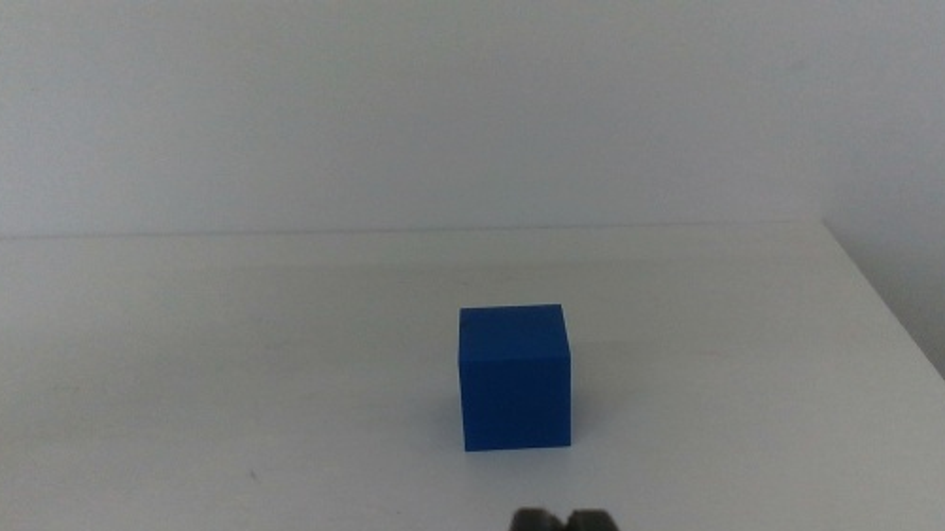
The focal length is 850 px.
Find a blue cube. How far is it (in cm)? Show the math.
Position in the image: (515, 380)
Endpoints: (511, 307), (517, 449)
Apparent span = √((517 − 511)² + (449 − 307)²) = 142 px
Actual span ≈ 6.8 cm
Distance = focal length × actual span / apparent span = 850 × 6.8 / 142 = 40.7 cm
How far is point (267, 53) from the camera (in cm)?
60.1
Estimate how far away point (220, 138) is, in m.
0.629
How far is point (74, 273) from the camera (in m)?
0.602
